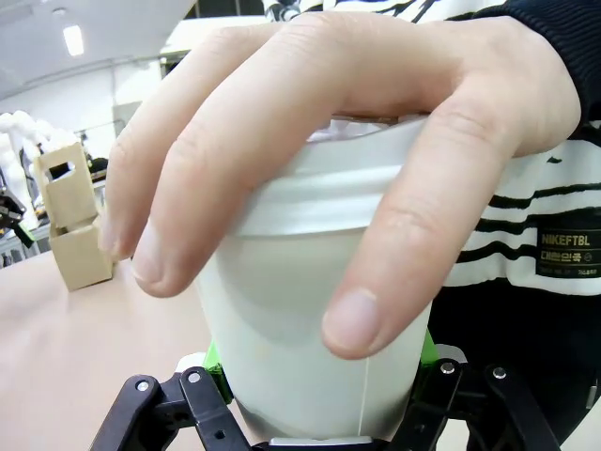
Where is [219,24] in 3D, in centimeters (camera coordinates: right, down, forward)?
(-152.8, -389.9, 545.2)

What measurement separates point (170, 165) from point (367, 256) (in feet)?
0.146

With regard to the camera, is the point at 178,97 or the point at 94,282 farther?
the point at 94,282

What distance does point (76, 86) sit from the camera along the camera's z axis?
4.773 meters

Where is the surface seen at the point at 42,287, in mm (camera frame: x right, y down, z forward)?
(-466, 99, 487)

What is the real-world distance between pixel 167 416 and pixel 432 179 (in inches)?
3.97

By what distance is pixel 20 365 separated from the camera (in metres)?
0.284

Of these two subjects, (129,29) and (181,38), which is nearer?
(129,29)

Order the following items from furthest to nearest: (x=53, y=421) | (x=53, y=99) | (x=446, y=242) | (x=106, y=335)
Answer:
(x=53, y=99) > (x=106, y=335) > (x=53, y=421) > (x=446, y=242)

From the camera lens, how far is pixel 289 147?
68 mm

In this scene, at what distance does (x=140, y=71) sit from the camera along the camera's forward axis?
5315mm

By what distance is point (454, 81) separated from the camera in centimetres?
7.9

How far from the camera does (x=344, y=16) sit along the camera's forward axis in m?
0.072

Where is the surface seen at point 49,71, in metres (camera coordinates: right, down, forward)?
(-4.149, -2.659, 4.067)

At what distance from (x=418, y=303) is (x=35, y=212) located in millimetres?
2554

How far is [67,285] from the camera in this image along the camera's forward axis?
1.482ft

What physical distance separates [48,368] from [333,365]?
14.48 inches

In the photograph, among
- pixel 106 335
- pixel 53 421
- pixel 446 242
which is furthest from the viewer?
pixel 106 335

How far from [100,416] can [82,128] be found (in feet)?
21.019

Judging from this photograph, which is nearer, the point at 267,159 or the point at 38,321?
the point at 267,159

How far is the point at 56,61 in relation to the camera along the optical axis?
12.134 ft

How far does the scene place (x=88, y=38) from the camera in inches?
129.91

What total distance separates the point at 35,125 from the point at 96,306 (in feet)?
7.032
